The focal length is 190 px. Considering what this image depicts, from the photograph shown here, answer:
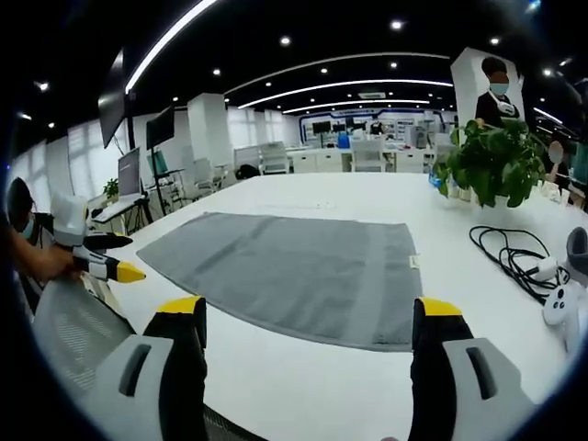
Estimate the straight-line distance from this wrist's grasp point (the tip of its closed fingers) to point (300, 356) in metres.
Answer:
0.118

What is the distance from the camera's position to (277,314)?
0.246m

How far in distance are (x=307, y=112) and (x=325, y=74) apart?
1.844 meters

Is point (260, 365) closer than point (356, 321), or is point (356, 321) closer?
point (260, 365)

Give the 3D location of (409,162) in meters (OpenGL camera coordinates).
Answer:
(1.481, 0.760, -2.390)

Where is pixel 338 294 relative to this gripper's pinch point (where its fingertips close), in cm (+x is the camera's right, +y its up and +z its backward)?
(4.0, -6.1, -14.3)

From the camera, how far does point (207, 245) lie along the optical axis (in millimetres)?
457

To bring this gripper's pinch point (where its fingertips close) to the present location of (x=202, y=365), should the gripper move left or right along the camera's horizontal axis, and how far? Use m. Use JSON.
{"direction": "left", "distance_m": 0.055}

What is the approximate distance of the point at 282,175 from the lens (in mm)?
1291

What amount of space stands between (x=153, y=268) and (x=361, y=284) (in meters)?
0.469

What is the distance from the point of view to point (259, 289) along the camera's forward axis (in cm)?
29.7

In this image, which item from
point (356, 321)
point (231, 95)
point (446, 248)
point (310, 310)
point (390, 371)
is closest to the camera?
point (390, 371)

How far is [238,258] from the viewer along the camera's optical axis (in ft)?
1.281

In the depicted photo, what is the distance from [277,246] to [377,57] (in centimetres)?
494.5

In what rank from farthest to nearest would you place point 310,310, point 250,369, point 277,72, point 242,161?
point 277,72 → point 242,161 → point 310,310 → point 250,369

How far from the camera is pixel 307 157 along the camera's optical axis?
3.018 m

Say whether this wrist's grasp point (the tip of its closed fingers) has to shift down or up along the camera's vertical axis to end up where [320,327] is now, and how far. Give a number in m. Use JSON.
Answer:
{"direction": "down", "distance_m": 0.086}

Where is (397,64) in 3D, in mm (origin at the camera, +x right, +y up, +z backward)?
(2283, 3708, -3276)

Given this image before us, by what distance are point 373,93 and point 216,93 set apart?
16.152 feet

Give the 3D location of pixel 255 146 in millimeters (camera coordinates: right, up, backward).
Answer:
(-827, 1194, -3131)

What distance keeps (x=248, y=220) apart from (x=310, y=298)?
37.7 cm

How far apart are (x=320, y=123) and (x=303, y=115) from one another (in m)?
0.869

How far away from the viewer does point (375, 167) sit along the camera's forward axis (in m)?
2.616

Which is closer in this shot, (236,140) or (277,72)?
(277,72)

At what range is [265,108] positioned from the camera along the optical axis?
6.127 metres

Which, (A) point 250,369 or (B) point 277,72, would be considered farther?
(B) point 277,72

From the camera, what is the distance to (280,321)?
235 mm
